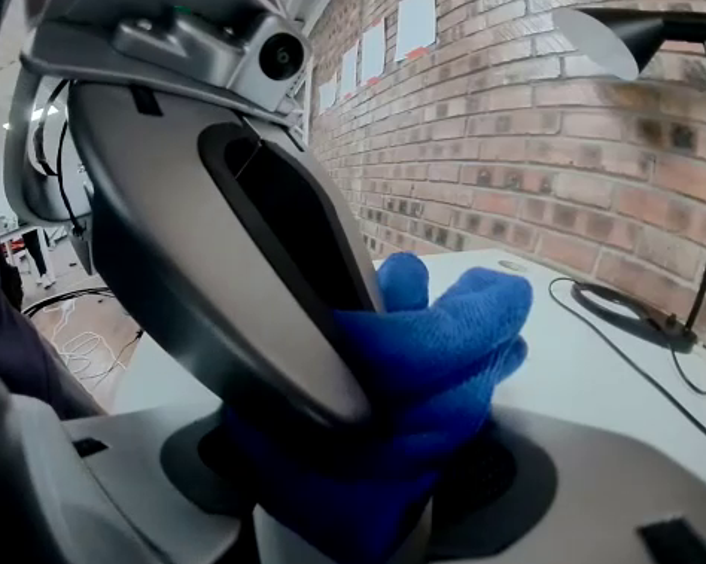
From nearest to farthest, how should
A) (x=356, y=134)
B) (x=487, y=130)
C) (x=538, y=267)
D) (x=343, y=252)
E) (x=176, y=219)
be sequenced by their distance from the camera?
1. (x=176, y=219)
2. (x=343, y=252)
3. (x=538, y=267)
4. (x=487, y=130)
5. (x=356, y=134)

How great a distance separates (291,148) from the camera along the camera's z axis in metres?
0.099

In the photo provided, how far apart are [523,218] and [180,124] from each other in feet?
1.789

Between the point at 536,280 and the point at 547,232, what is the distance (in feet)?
0.471

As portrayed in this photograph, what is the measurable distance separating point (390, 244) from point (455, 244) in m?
0.308

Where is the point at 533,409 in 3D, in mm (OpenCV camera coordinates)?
(111, 80, 106)

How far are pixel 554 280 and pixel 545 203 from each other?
167 mm

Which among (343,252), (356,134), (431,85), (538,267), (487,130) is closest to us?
(343,252)

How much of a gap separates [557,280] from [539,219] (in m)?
0.141

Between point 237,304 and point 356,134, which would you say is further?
point 356,134

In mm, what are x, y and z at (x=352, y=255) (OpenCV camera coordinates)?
(0, -11, 95)

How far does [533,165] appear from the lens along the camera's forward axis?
34.8 cm

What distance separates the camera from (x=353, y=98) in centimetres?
92.7

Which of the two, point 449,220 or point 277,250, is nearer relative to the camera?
point 277,250

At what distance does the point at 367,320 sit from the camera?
65mm

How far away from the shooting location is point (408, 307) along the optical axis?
99mm

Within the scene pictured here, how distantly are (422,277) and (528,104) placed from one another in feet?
1.784

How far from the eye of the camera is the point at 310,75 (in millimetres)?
1357

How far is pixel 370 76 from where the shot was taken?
2.531 ft

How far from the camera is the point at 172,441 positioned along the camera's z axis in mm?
75

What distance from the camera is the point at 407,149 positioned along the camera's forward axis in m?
0.679

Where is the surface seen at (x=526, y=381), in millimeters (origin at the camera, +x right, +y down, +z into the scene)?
(120, 71, 127)
